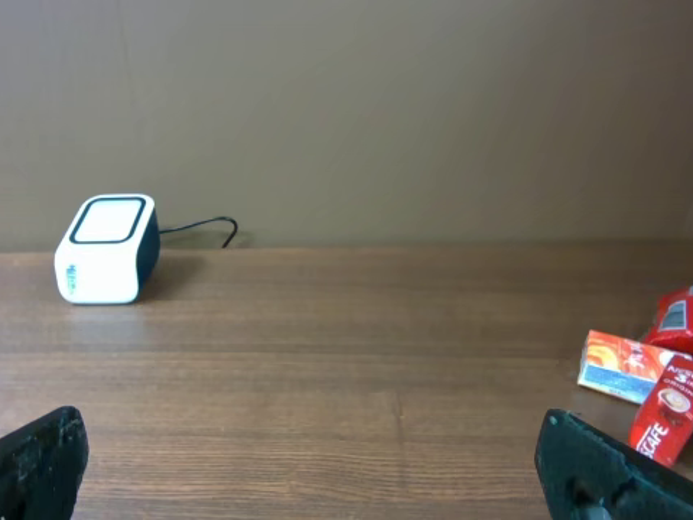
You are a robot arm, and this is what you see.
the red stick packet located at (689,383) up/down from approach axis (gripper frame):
Down: 145 mm
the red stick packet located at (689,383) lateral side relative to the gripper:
Right
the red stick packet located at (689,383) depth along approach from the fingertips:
192 mm
